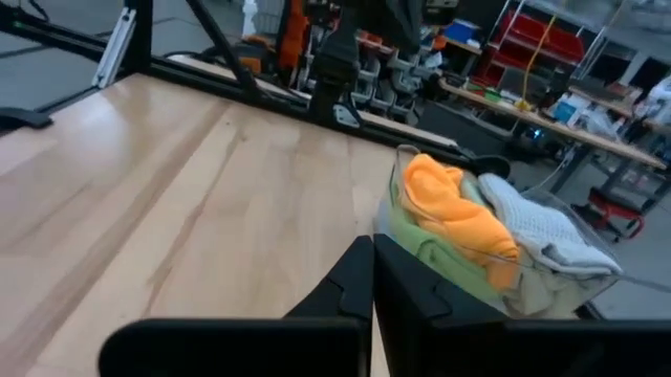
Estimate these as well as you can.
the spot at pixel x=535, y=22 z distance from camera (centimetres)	334
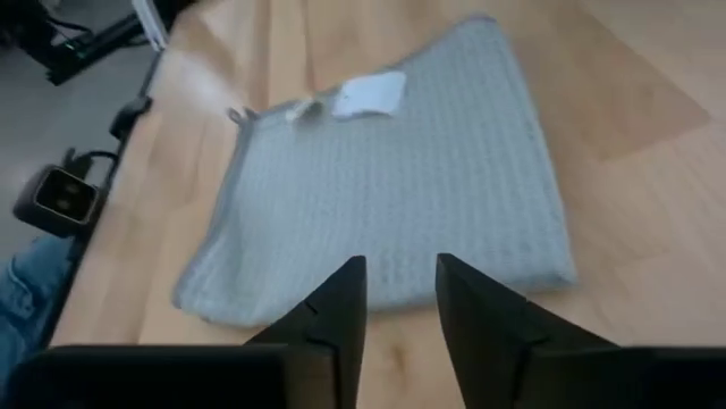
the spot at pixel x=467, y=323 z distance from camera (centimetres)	8
